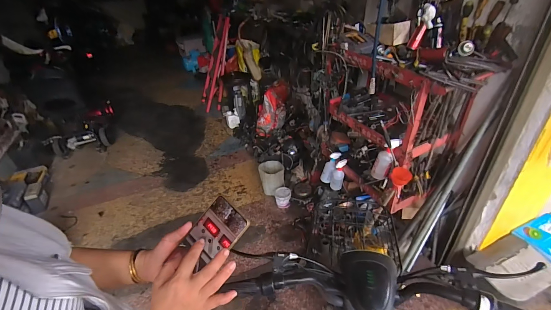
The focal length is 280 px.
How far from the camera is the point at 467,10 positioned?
110.6 centimetres

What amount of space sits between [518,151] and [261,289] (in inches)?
45.22

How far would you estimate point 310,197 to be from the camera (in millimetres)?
1880

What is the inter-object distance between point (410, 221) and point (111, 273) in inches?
54.33

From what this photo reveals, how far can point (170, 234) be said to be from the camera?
48.1cm

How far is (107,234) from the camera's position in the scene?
5.808 feet

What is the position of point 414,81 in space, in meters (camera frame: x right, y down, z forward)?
(0.522, -0.275, 1.039)

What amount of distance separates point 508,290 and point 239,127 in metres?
2.278

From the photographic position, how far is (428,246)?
1.497m

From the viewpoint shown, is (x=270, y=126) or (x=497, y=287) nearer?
(x=497, y=287)

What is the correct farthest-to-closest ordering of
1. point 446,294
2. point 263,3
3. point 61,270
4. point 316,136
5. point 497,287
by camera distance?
point 263,3 → point 316,136 → point 497,287 → point 446,294 → point 61,270

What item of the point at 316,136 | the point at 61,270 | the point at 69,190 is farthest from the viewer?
the point at 69,190

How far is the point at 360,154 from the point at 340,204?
1.157 feet

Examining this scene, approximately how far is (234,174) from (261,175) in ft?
1.138

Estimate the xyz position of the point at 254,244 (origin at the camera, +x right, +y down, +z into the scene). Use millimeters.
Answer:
(-127, 535, 1649)

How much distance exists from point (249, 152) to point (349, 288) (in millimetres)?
1980

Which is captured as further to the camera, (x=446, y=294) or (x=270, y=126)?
(x=270, y=126)

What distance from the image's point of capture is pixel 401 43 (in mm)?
1325

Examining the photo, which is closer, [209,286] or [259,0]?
[209,286]

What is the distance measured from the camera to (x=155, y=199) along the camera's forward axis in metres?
2.029

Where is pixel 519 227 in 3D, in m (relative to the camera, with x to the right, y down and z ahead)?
(1.239, 0.368, 1.403)

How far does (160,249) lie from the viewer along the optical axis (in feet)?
1.561

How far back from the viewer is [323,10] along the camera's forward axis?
1521 mm
